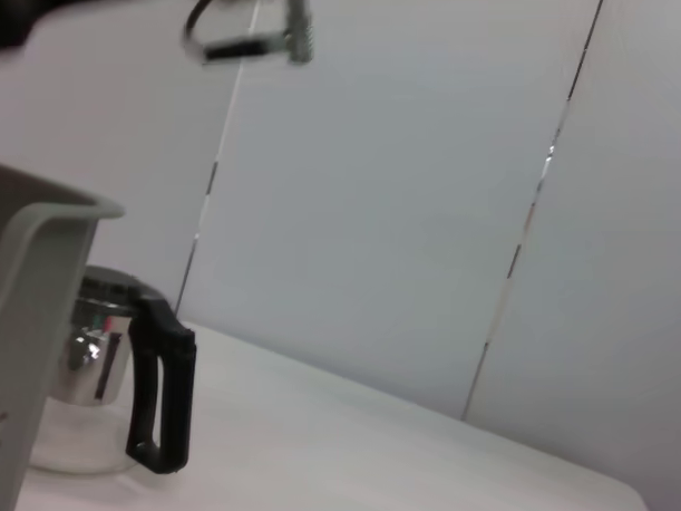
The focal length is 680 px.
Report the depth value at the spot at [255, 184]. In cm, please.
85.5 centimetres.

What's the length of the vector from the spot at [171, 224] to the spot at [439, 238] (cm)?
32.2 centimetres.

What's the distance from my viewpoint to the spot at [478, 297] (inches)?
32.3 inches.

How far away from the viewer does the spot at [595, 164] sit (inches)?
31.3 inches.

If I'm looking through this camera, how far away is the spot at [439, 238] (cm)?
82.5 centimetres.

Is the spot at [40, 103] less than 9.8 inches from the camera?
No.

